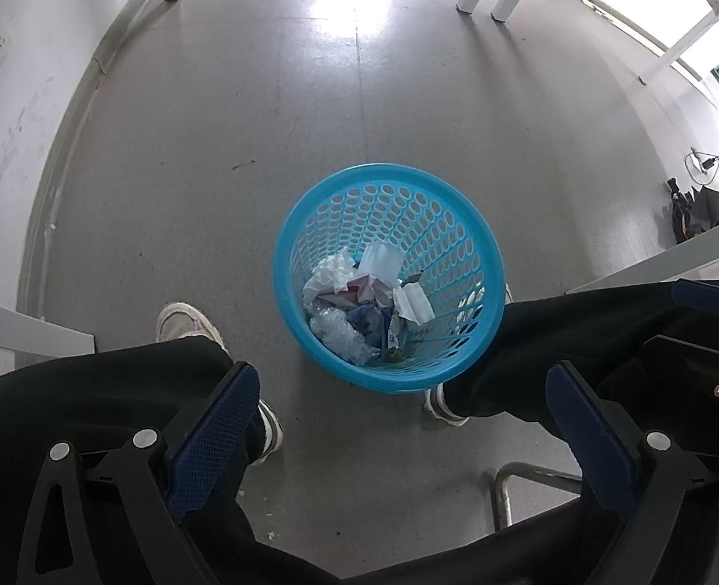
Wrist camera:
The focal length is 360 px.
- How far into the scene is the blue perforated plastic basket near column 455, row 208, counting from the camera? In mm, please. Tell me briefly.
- 425 millimeters or so.
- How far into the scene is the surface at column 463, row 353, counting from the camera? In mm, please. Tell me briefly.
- 377 millimeters or so.
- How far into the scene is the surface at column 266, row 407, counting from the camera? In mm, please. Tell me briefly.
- 526 millimeters or so.
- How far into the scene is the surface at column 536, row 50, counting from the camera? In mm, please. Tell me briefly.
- 957 millimeters or so.
